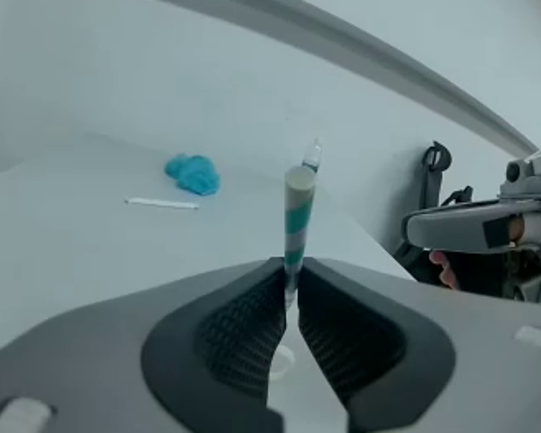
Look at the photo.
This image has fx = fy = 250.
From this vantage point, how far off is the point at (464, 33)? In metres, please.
Approx. 0.86 metres.
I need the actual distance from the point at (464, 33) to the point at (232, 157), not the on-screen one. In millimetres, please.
Approx. 1420 millimetres.
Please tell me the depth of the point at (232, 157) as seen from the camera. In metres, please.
Approx. 1.09 metres.
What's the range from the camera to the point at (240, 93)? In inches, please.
Approx. 38 inches.
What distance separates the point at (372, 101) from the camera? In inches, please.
Approx. 43 inches.
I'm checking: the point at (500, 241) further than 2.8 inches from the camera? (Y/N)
Y.
